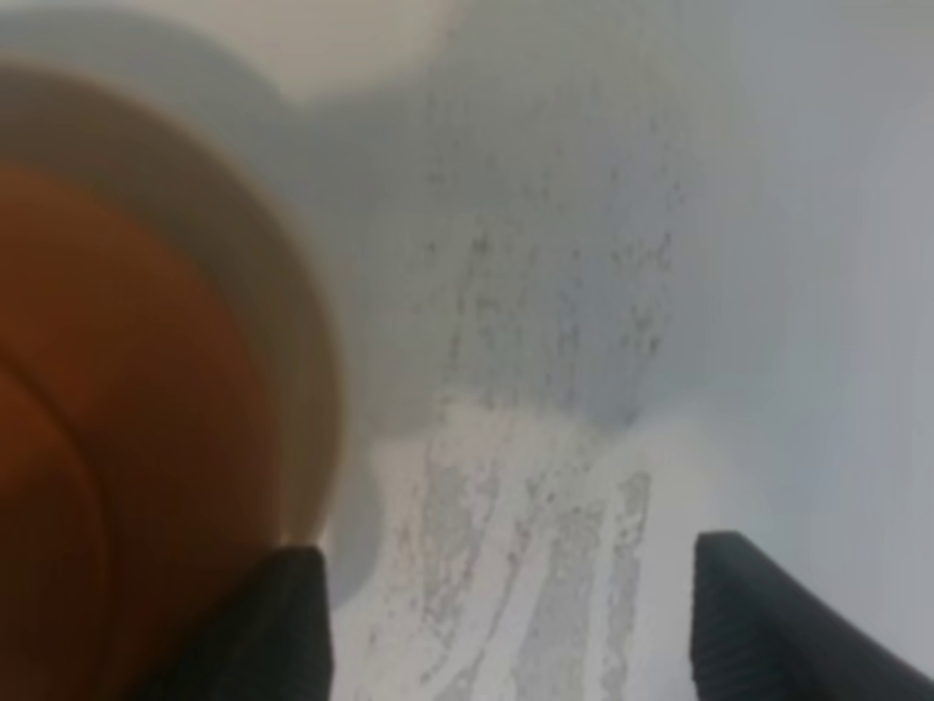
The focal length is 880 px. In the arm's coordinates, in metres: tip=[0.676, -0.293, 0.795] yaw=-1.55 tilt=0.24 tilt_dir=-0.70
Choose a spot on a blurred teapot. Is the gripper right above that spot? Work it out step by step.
Blurred teapot: at (88, 440)
Spot straight below the gripper: (446, 463)
Gap right in the picture ~ -0.050 m
Gap up in the picture ~ 0.024 m
Picture right, in the arm's axes = (cos(yaw), sin(yaw)) = (cos(-1.55), sin(-1.55)) = (0.021, -1.000)
Picture up, in the arm's axes = (-sin(yaw), cos(yaw)) = (1.000, 0.021)
Move = gap right * picture right + gap up * picture up = -0.050 * (0.021, -1.000) + 0.024 * (1.000, 0.021) = (0.023, 0.051) m
New position = tip + move = (0.676, -0.293) + (0.023, 0.051) = (0.699, -0.242) m
Distance to move = sqrt(0.023**2 + 0.051**2) = 0.056 m
Lined up (within 0.02 m)? 0.056 >= 0.02, so no
